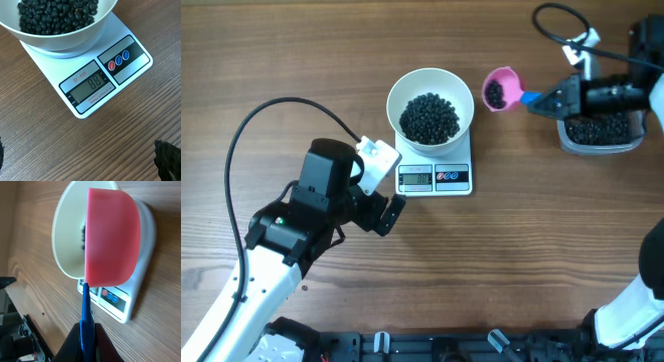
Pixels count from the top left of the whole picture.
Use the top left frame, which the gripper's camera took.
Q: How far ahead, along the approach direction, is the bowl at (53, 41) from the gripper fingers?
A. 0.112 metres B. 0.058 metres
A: A
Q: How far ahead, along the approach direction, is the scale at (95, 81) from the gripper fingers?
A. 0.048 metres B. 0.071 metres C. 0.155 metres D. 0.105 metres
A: C
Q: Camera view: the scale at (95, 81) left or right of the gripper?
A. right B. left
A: A
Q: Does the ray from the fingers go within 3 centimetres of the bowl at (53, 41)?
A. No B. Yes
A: A
